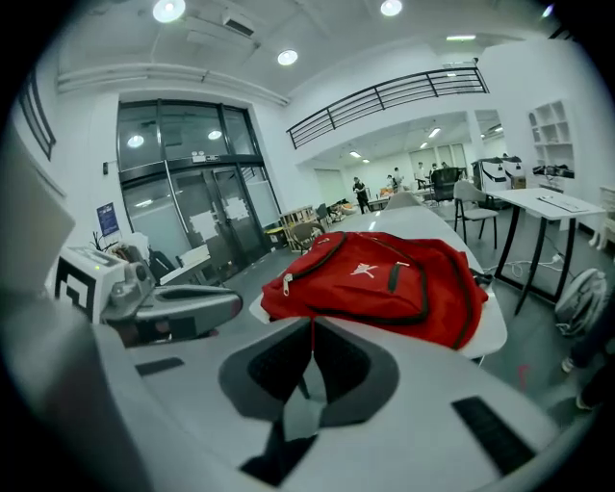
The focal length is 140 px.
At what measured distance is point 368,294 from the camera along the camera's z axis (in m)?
0.226

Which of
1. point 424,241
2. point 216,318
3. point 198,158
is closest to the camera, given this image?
point 216,318

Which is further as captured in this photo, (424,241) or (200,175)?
(200,175)

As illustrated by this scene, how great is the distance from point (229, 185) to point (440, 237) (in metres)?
3.710

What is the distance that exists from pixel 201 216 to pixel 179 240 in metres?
0.639

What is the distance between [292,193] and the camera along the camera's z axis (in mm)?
4058

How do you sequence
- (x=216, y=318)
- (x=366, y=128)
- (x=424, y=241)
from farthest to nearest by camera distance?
(x=366, y=128) > (x=424, y=241) > (x=216, y=318)

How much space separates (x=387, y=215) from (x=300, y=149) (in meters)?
4.335

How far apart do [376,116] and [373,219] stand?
3.701 metres

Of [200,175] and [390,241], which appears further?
[200,175]

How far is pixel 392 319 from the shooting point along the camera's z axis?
0.641ft

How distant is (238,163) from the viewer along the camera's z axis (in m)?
3.080

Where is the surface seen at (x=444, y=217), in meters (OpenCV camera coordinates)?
(2.652, -0.566, 2.168)

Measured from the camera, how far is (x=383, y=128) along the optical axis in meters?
2.754

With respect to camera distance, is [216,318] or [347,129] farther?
[347,129]

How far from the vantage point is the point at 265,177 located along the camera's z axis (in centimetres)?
382.5

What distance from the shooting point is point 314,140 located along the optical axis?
3.803 metres

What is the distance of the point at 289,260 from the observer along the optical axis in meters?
2.828

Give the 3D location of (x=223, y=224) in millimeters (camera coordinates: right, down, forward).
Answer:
(-1815, -458, 2907)

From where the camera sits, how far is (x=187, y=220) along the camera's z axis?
232.7 centimetres

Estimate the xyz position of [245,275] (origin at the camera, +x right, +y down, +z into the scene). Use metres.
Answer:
(-1.241, 0.600, 2.786)

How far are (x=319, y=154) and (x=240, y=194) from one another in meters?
2.591

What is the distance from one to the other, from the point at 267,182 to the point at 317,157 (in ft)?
5.916
